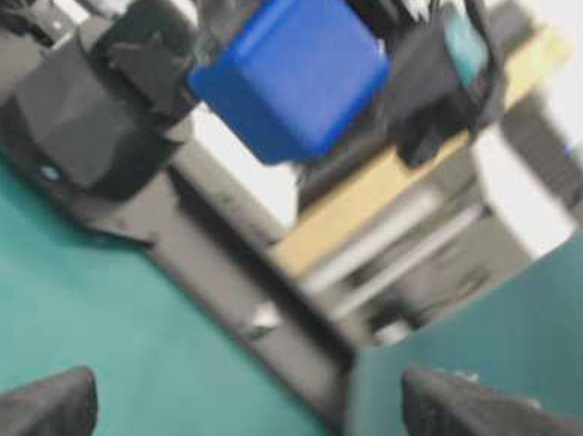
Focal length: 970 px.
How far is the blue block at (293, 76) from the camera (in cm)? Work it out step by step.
True span: about 4.9 cm
Opposite edges: (238, 133), (357, 13)
Span in the image = sqrt((357 - 238)^2 + (133 - 13)^2) = 169 px
Distance = focal length * true span / span in the image = 970 * 4.9 / 169 = 28.1 cm
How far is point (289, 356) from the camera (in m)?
0.852
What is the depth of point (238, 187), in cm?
103.0
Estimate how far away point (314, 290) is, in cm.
194.6
